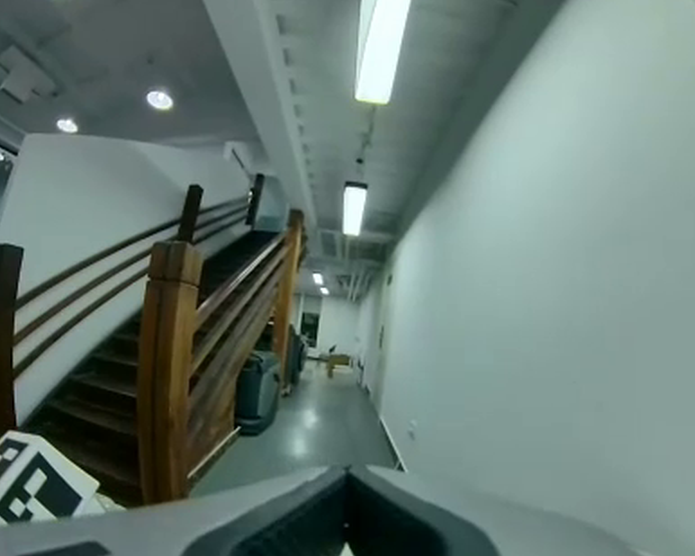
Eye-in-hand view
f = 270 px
1. Out of the spot at (305, 292) and the spot at (557, 198), which is closer in?
The spot at (557, 198)
2. The spot at (350, 326) or the spot at (173, 454), farther from camera?
The spot at (350, 326)
3. I need to know: is the spot at (150, 198) nearer the camera than the spot at (171, 256) is? True or false?
False
4. what depth is the spot at (245, 317) at
2.06 m
5. In three-dimensional space, how far apart are the spot at (350, 326) and the spot at (245, 317)?
2.93 m
6. how far away is the spot at (171, 256) from the spot at (557, 198)
1.33 m
7. How far do you reckon the spot at (305, 292) is from the spot at (150, 198)?
2.78 m
